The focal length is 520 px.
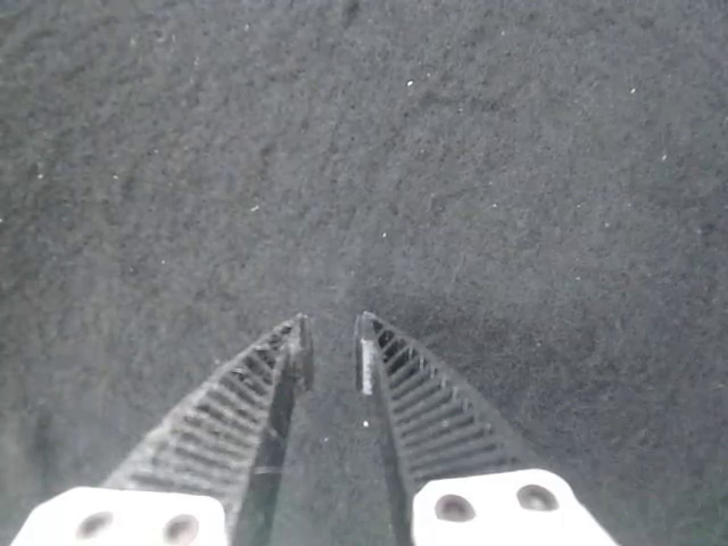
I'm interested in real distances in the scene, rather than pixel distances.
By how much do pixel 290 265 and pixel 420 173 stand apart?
0.143ft

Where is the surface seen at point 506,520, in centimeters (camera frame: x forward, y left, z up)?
(7.2, -2.1, -3.5)

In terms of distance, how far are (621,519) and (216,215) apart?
0.137 metres

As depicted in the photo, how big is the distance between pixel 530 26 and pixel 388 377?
100 mm

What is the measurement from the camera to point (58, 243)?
0.145m

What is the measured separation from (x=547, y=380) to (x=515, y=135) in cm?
6.6

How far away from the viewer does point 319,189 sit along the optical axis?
141mm

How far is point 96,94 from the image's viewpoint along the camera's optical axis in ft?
0.470

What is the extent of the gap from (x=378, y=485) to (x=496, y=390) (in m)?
0.041

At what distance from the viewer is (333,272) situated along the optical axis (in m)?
0.142

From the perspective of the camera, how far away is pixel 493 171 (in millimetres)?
139

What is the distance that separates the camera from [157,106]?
0.468 ft

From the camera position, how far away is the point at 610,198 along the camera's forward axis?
0.453ft

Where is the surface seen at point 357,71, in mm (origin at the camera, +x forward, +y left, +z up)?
(140, 0, 53)

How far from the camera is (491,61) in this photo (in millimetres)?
139

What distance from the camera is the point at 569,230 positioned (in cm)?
13.9

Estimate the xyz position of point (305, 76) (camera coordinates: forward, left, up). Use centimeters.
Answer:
(14.1, 1.4, 5.1)

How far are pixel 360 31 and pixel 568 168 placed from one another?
2.64 inches
